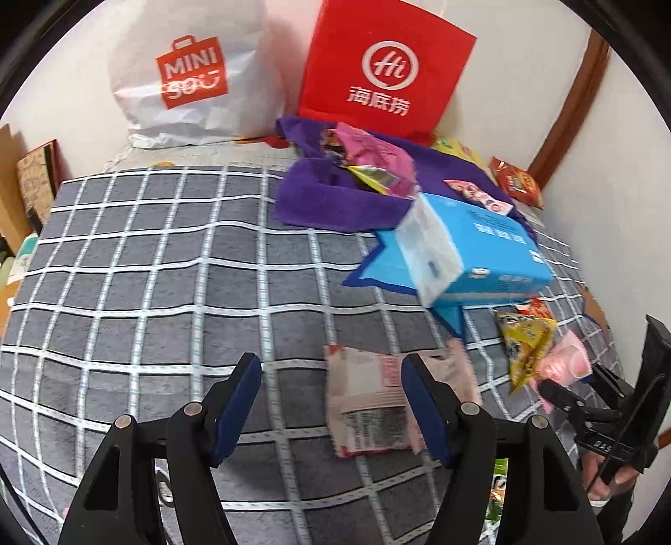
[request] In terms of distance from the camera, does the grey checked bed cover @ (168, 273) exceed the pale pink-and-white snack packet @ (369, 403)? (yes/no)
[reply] yes
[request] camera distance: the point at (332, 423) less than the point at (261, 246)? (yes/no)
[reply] yes
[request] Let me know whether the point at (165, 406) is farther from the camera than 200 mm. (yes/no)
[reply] no
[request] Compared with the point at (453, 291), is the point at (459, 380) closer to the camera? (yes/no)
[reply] yes
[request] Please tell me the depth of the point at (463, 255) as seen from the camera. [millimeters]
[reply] 162 mm
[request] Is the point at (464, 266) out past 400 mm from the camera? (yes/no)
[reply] no
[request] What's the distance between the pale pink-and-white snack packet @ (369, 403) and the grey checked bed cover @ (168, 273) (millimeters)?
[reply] 158 mm
